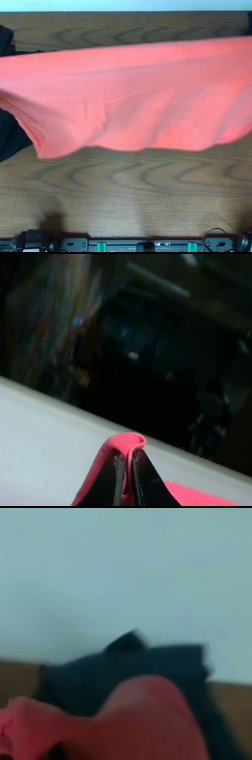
Along the viewing direction, how far away is the surface at 71,654?
a. 1235 mm
b. 793 mm
b. 793 mm
Report the depth value at the surface at 251,554.
a. 397 mm
b. 692 mm
b. 692 mm
How far off is the surface at 69,655 from whoever took this picture?
a. 796 mm
b. 237 mm
c. 434 mm
a. 796 mm
How far from the camera would you say the surface at 179,554 is?
a. 2884 mm
b. 327 mm
c. 1396 mm
d. 676 mm
d. 676 mm
